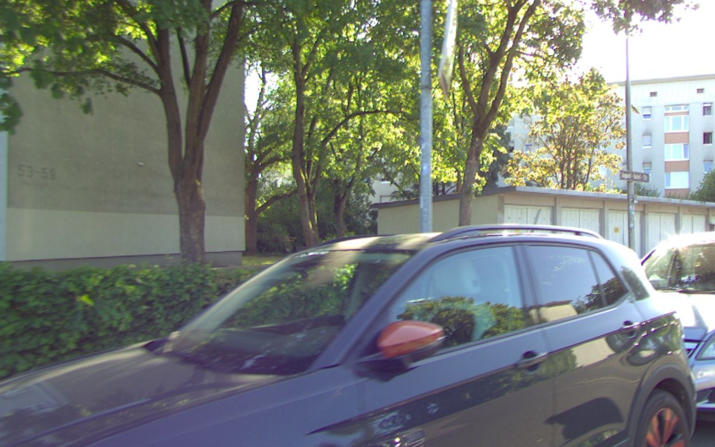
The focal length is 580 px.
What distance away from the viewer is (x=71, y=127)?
1771 centimetres

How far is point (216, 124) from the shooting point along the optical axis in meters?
23.9

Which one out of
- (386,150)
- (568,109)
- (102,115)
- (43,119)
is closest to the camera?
(568,109)

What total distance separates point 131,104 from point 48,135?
131 inches

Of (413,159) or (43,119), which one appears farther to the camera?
(413,159)

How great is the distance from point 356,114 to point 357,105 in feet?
1.39

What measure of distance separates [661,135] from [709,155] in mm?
4588

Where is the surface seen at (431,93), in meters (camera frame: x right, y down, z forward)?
(0.72, -1.20, 5.55)

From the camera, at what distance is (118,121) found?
19.4m

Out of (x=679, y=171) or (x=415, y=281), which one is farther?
(x=679, y=171)

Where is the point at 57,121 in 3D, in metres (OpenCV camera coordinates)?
(-8.56, -2.81, 17.32)

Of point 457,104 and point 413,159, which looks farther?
point 413,159

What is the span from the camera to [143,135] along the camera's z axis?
2031 centimetres

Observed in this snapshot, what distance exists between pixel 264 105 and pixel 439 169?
999 centimetres

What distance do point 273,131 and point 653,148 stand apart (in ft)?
146

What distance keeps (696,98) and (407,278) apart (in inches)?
2363

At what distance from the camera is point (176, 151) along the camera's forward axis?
533 inches

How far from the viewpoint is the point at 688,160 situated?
53043 millimetres

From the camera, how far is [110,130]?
749 inches

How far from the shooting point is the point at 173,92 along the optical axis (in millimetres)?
13555

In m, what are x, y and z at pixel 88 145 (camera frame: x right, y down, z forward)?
(-8.11, -2.28, 18.28)

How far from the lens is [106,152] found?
18.9m

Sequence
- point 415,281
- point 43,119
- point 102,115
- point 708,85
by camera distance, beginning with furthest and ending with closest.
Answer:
1. point 708,85
2. point 102,115
3. point 43,119
4. point 415,281
